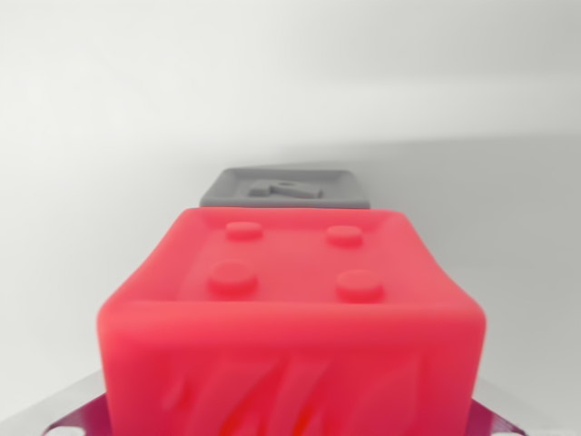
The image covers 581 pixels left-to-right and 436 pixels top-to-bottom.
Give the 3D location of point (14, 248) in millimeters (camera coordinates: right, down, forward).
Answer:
(-126, 13, 206)

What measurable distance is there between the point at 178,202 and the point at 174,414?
138mm

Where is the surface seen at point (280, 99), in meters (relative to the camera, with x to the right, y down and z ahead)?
(-0.007, -0.049, 0.188)

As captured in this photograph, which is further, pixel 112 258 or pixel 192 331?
pixel 112 258

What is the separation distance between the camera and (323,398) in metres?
0.07

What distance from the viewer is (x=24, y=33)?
18.0 cm

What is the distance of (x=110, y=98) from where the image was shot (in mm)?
187

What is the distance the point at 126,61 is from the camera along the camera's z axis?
0.601 ft

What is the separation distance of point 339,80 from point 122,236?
116mm

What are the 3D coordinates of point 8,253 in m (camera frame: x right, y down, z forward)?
(-0.128, 0.015, 0.206)

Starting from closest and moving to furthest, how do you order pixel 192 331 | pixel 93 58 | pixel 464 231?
pixel 192 331, pixel 93 58, pixel 464 231

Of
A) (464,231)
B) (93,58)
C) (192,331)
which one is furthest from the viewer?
(464,231)

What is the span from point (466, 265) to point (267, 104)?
114 mm

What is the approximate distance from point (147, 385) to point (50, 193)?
0.16 metres

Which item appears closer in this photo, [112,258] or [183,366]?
[183,366]

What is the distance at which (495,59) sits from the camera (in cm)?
18.4

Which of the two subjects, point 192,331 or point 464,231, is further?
point 464,231

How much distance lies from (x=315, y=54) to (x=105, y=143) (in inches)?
3.69

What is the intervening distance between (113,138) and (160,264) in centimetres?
13.1

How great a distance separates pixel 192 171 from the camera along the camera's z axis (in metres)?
0.20

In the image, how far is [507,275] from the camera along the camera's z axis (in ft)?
0.69

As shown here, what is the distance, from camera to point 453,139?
19.3 cm

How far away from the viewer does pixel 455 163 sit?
0.20m
